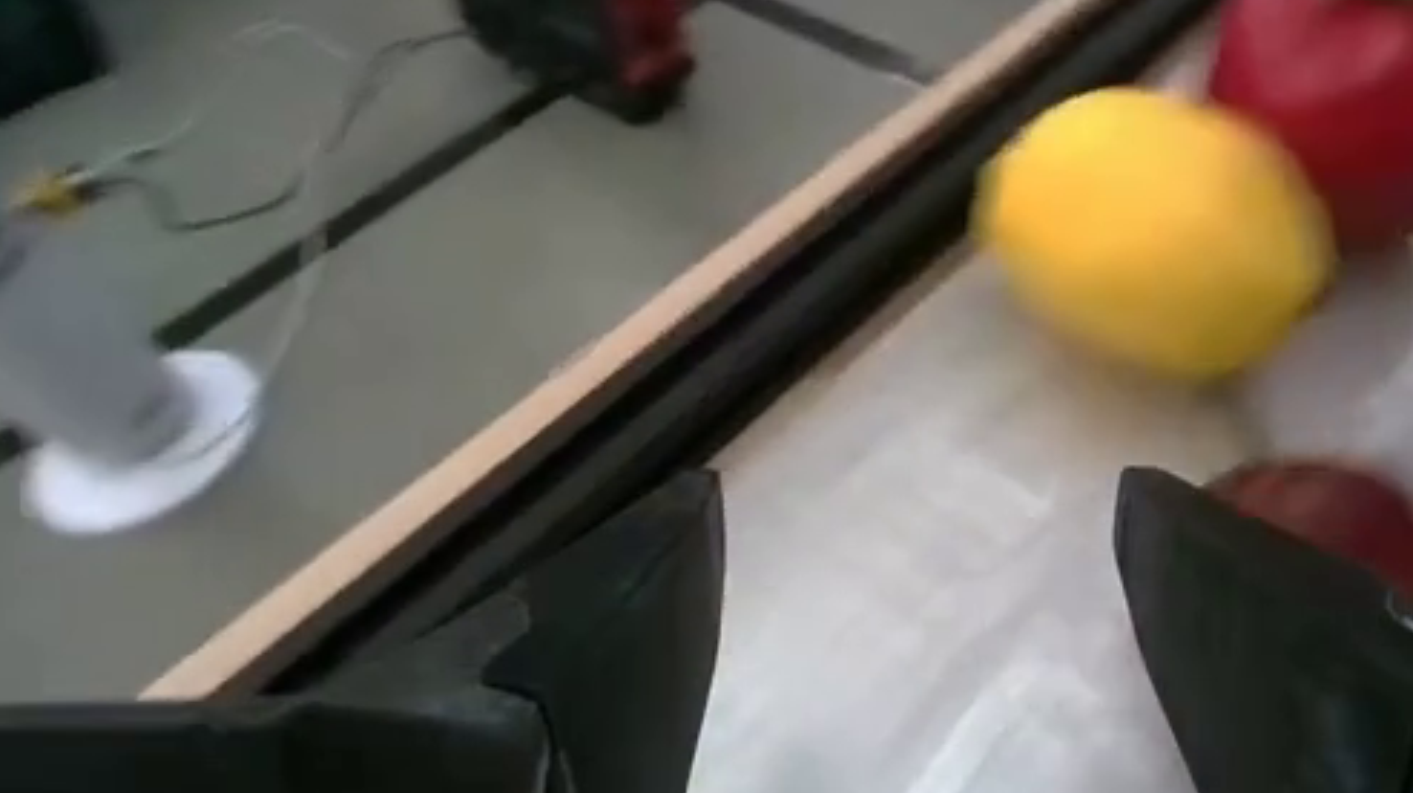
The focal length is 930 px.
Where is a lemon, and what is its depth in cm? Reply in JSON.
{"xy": [1153, 225], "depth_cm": 16.9}
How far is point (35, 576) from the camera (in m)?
1.173
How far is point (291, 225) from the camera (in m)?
1.552
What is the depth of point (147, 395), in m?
1.204
